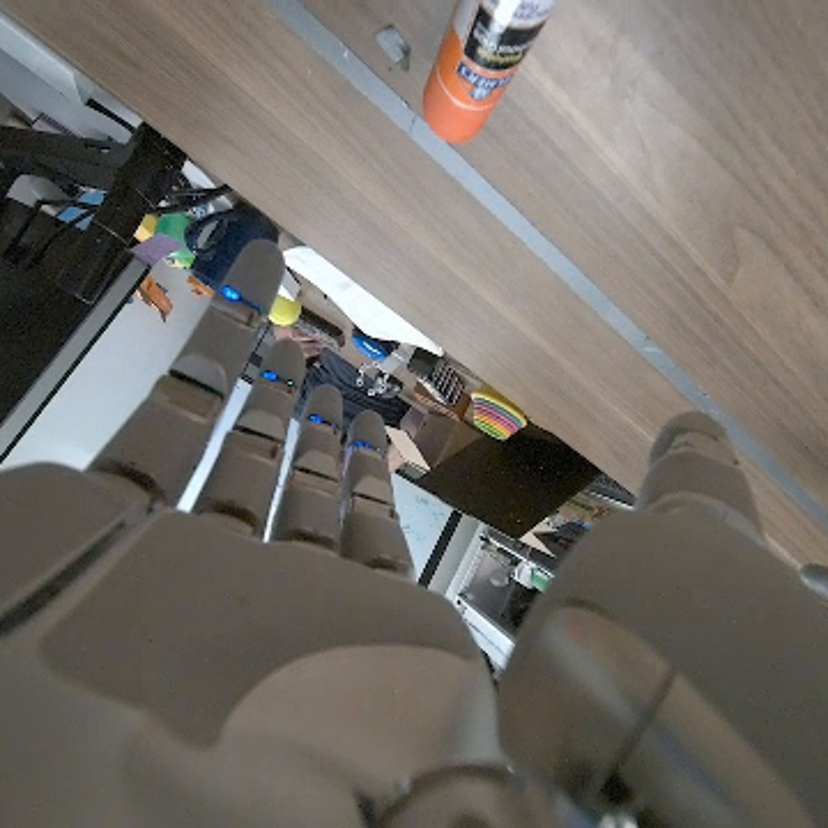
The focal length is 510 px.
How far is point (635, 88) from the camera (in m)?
0.17
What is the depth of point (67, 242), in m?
0.73
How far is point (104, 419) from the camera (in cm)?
198.7
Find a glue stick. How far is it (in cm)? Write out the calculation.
Position in the image: (486, 51)
Edge pixels: (445, 37), (510, 77)
Size in the image = sqrt((510 - 445)**2 + (77 - 37)**2) = 76 px
Real size ~ 2.4 cm
Distance from the camera = focal length * real size / size in the image = 510 * 2.4 / 76 = 16.1 cm
